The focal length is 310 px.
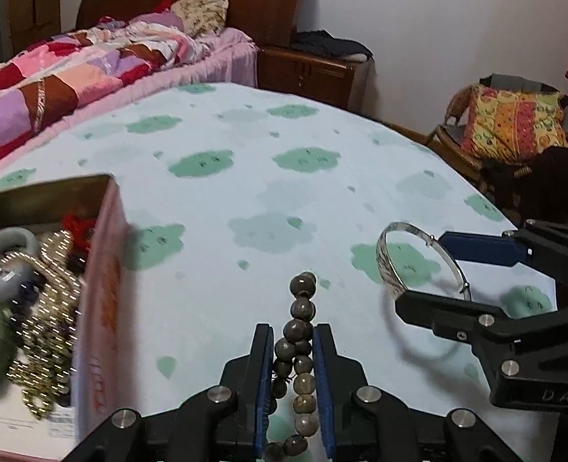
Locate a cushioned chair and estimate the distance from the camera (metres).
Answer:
(511,126), 0.833 metres

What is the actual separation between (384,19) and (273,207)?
177.7cm

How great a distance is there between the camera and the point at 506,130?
84.4 centimetres

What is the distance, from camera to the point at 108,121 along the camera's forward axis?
356mm

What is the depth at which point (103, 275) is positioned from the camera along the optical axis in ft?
0.509

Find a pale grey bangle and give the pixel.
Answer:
[2, 259]

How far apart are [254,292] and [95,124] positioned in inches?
13.30

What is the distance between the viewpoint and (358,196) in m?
0.283

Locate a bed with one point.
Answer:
(7, 106)

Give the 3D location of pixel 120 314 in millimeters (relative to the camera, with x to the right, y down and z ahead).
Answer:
(-103, 50, 173)

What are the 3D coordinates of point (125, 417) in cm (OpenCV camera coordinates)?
(-4.1, 4.7, 6.2)

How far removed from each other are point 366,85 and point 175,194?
180.5 centimetres

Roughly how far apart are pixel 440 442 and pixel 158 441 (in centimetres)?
7.1

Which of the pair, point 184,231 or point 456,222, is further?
point 456,222

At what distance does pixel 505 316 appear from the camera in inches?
4.11

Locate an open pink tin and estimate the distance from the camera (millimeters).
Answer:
(98, 259), 151 millimeters

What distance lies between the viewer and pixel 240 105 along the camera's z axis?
1.343 ft

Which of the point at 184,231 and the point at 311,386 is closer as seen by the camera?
the point at 311,386

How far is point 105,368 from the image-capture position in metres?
0.128

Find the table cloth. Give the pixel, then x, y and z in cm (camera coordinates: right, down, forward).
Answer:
(236, 182), at (-4.3, -4.4, 28.3)

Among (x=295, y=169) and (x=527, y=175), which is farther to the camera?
(x=527, y=175)

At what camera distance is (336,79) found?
1.411m
